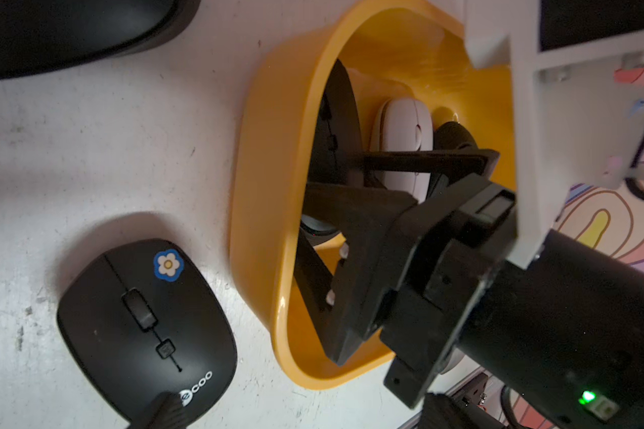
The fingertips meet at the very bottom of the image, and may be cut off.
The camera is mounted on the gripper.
I need to line up with the black mouse at 141,319. How far sideways? A rough figure will do. Answer in a sentence. Answer: My estimate is 6 centimeters to the left.
What is the depth value of the black mouse at 141,319? A rough figure will do. Tell me briefly. Answer: Close to 14 centimeters.
